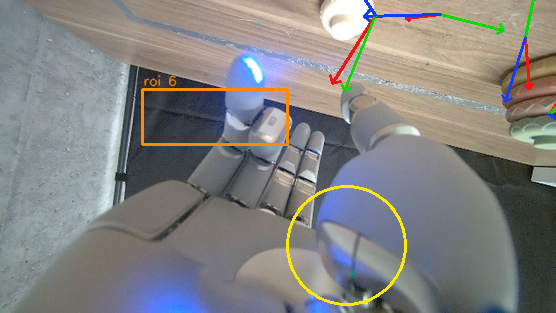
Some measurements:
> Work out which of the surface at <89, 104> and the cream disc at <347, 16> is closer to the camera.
cream disc at <347, 16>
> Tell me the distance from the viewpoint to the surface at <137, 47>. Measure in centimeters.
40.2
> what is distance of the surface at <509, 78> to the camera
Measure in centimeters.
22.5
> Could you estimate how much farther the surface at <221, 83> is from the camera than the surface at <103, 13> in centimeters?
20.0
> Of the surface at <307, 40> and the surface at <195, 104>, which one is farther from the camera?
surface at <195, 104>
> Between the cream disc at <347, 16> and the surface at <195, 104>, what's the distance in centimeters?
52.4
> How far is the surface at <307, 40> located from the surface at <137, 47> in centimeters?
37.1
